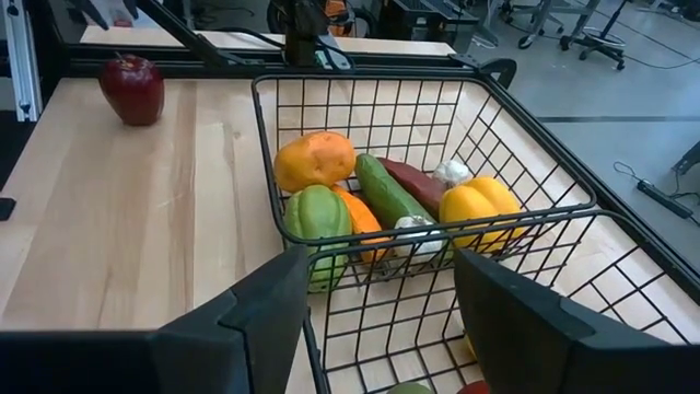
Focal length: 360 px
the spot at pixel 244,348 camera distance (cm): 5.7
sensor-to-spot at pixel 98,108 distance (cm): 47.5
the spot at pixel 181,162 depth estimate (cm): 43.2
the spot at pixel 111,311 observed depth (cm): 29.6
more distant: the spot at pixel 485,64 or the spot at pixel 675,226: spot at pixel 675,226
